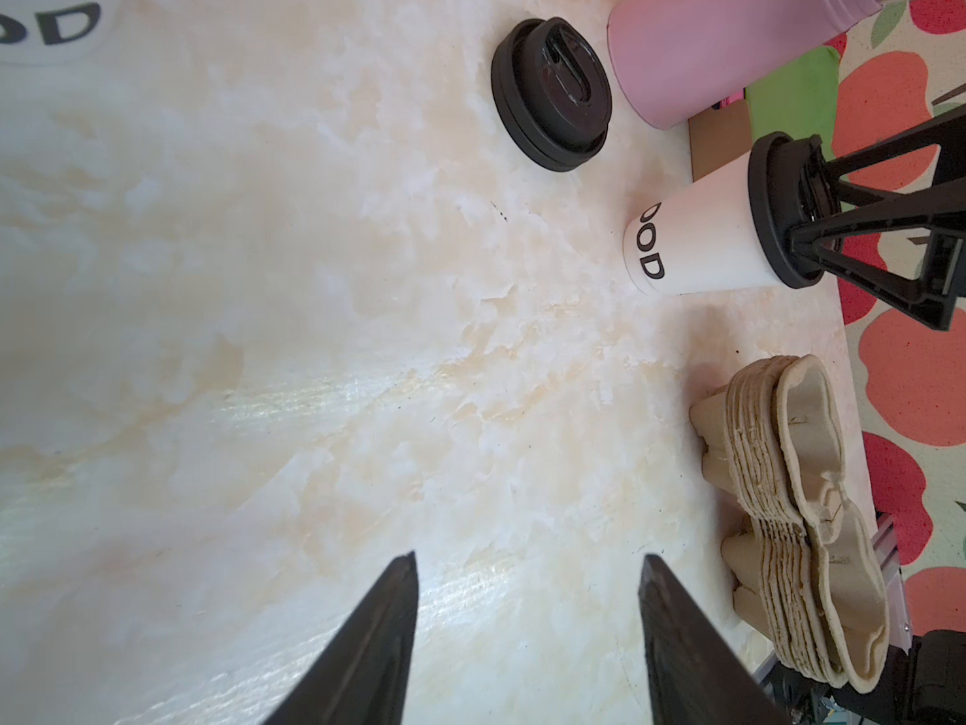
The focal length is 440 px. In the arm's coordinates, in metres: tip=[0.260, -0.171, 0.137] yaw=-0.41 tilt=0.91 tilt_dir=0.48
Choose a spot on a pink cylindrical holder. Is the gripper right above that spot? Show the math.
Pink cylindrical holder: at (740, 4)
Where the gripper would land: (347, 496)
Offset right in the picture ~ 0.195 m
Offset up in the picture ~ 0.274 m
Picture right, in the arm's axes = (cos(yaw), sin(yaw)) = (cos(-0.41), sin(-0.41)) = (0.917, -0.399)
Picture up, in the arm's axes = (-sin(yaw), cos(yaw)) = (0.399, 0.917)
Move = offset right * picture right + offset up * picture up = 0.195 * (0.917, -0.399) + 0.274 * (0.399, 0.917) = (0.288, 0.173) m
New position = tip + move = (0.260, -0.171) + (0.288, 0.173) = (0.548, 0.002) m
Length of the move = sqrt(0.288**2 + 0.173**2) = 0.336 m
Lined up (within 0.02 m)? 0.336 >= 0.02, so no
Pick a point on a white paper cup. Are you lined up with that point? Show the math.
White paper cup: at (691, 244)
Where the gripper would land: (347, 496)
Offset right in the picture ~ 0.188 m
Offset up in the picture ~ 0.133 m
Picture right, in the arm's axes = (cos(yaw), sin(yaw)) = (cos(-0.41), sin(-0.41)) = (0.917, -0.399)
Picture up, in the arm's axes = (-sin(yaw), cos(yaw)) = (0.399, 0.917)
Move = offset right * picture right + offset up * picture up = 0.188 * (0.917, -0.399) + 0.133 * (0.399, 0.917) = (0.225, 0.047) m
New position = tip + move = (0.260, -0.171) + (0.225, 0.047) = (0.485, -0.124) m
Length of the move = sqrt(0.225**2 + 0.047**2) = 0.230 m
Lined up (within 0.02 m)? 0.230 >= 0.02, so no
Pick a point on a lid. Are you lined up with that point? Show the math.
Lid: at (548, 75)
Where the gripper would land: (347, 496)
Offset right in the picture ~ 0.091 m
Offset up in the picture ~ 0.219 m
Picture right, in the arm's axes = (cos(yaw), sin(yaw)) = (cos(-0.41), sin(-0.41)) = (0.917, -0.399)
Picture up, in the arm's axes = (-sin(yaw), cos(yaw)) = (0.399, 0.917)
Move = offset right * picture right + offset up * picture up = 0.091 * (0.917, -0.399) + 0.219 * (0.399, 0.917) = (0.171, 0.165) m
New position = tip + move = (0.260, -0.171) + (0.171, 0.165) = (0.431, -0.006) m
Length of the move = sqrt(0.171**2 + 0.165**2) = 0.238 m
Lined up (within 0.02 m)? 0.238 >= 0.02, so no
